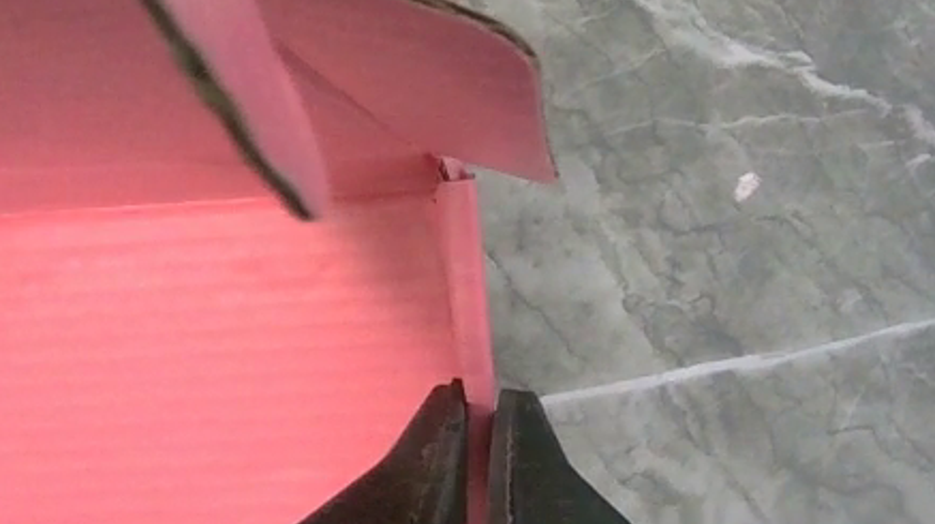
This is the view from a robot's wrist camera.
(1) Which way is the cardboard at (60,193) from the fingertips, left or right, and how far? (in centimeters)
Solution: 8.1 centimeters to the left
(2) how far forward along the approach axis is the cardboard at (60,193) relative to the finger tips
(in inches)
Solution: 1.5 inches
